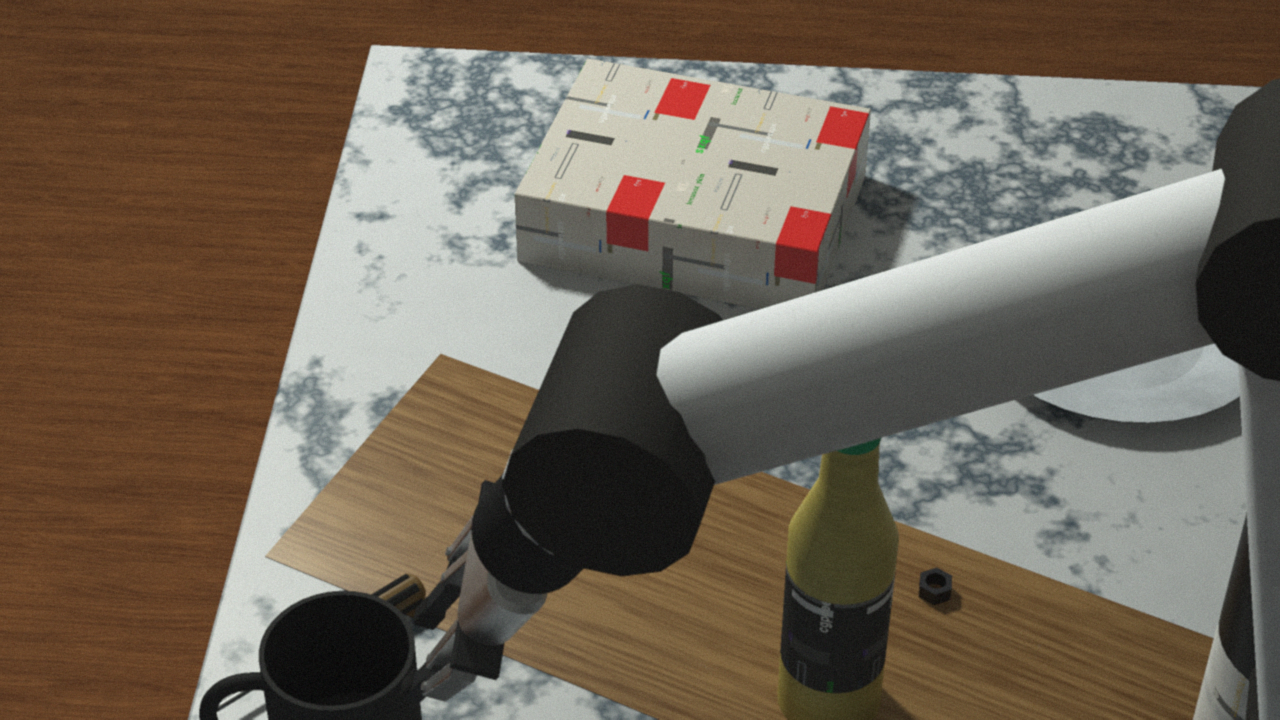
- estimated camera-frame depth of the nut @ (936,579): 1.4 m
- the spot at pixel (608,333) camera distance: 1.0 m
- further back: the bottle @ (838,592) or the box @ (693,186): The box
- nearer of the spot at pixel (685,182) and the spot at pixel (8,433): The spot at pixel (685,182)
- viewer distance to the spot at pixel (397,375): 1.6 m
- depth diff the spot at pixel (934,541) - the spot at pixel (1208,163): -0.3 m
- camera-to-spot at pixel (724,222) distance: 1.6 m
